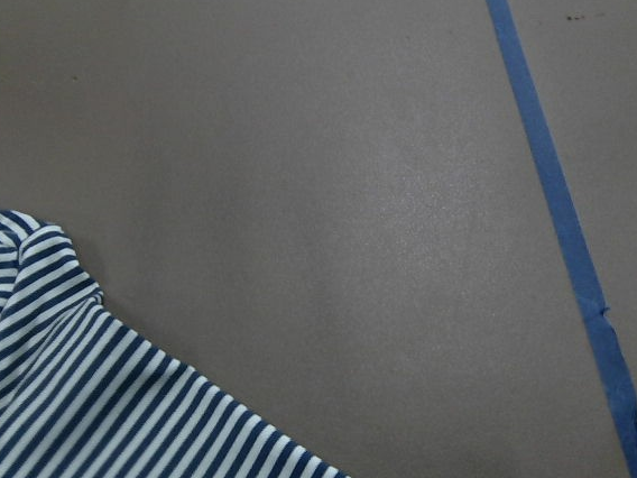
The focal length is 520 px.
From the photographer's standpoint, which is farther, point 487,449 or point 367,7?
point 367,7

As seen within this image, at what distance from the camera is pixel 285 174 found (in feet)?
0.747

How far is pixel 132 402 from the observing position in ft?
0.606

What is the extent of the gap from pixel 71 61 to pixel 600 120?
0.258m

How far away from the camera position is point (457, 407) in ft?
0.584

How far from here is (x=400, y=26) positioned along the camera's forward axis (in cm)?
26.1

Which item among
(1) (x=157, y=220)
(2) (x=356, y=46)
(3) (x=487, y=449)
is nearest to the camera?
(3) (x=487, y=449)

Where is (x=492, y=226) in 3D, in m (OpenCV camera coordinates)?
(0.070, -0.005, 0.208)

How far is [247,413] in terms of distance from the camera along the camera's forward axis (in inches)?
7.11

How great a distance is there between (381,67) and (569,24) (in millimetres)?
95

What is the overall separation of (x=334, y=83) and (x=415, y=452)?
0.166 meters

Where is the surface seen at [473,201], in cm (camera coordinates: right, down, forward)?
(6.4, -1.6, 21.3)

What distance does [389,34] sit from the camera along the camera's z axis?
0.259m

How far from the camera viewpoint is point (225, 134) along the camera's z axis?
0.240 m

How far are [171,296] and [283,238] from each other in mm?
50

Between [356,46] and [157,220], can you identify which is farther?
[356,46]

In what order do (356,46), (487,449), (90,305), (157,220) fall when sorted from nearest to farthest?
1. (487,449)
2. (90,305)
3. (157,220)
4. (356,46)

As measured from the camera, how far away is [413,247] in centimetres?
20.7

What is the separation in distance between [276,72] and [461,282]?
136mm

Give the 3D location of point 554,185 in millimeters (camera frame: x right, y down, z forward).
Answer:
(98, -22, 213)

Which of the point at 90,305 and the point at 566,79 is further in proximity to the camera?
the point at 566,79

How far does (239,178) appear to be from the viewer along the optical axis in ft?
0.750

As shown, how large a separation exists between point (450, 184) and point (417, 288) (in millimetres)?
50
